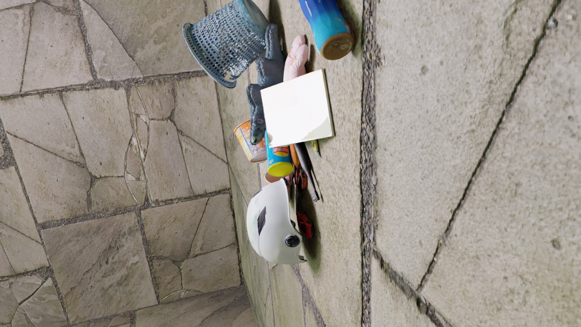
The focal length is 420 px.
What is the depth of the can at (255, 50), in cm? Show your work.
Endpoints: (264, 39), (250, 63)
True size ≈ 9.0 cm
Size in the image = √((264 − 250)² + (63 − 39)²) = 28 px
Distance = focal length × true size / size in the image = 420 × 9.0 / 28 = 135.0 cm
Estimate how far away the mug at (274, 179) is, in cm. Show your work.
Endpoints: (265, 182), (294, 182)
True size ≈ 9.4 cm
Size in the image = 294 − 265 = 29 px
Distance = focal length × true size / size in the image = 420 × 9.4 / 29 = 136.1 cm
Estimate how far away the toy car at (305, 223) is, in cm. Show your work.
Endpoints: (299, 211), (310, 238)
True size ≈ 8.4 cm
Size in the image = √((310 − 299)² + (238 − 211)²) = 29 px
Distance = focal length × true size / size in the image = 420 × 8.4 / 29 = 121.7 cm
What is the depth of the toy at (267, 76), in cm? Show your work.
Endpoints: (272, 23), (252, 144)
True size ≈ 32.5 cm
Size in the image = √((272 − 252)² + (144 − 23)²) = 123 px
Distance = focal length × true size / size in the image = 420 × 32.5 / 123 = 111.0 cm
